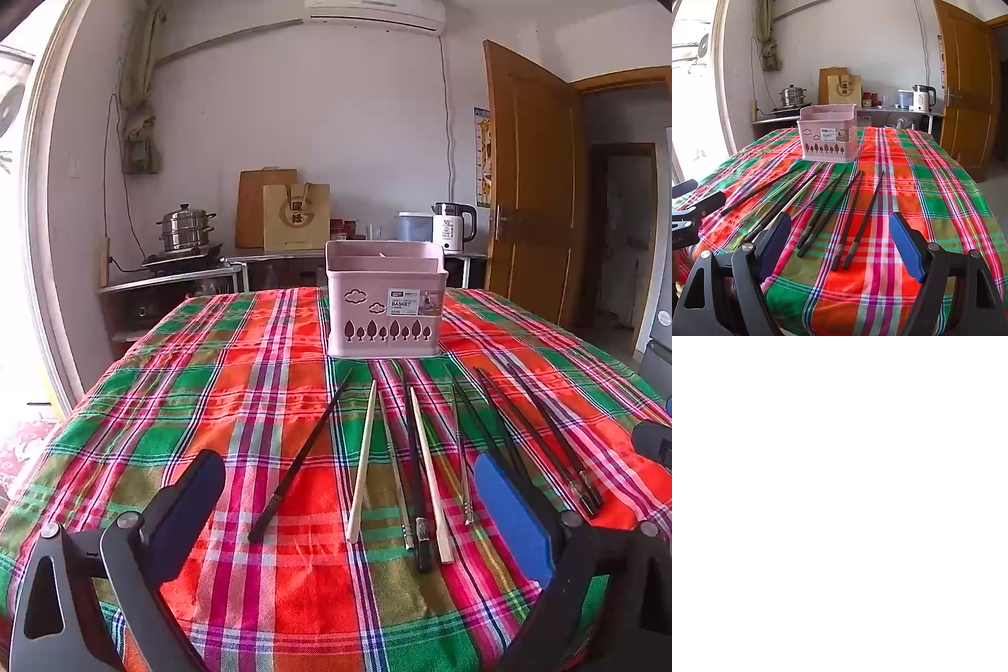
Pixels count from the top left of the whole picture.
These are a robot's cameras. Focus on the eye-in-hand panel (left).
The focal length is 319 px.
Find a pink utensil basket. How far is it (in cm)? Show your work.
Pixel: (385, 300)
Edge pixels: (328, 299), (443, 299)
Size in the image = 443 - 328 = 115 px
True size ≈ 14.0 cm
Distance from the camera = focal length * true size / size in the image = 319 * 14.0 / 115 = 38.8 cm
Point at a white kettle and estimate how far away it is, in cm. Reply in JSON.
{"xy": [453, 225], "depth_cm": 128.1}
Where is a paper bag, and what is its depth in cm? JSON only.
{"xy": [297, 217], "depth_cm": 135.4}
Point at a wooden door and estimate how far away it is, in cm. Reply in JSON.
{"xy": [530, 181], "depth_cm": 125.0}
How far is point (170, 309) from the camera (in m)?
1.335
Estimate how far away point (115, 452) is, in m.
0.222
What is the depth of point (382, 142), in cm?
147.1
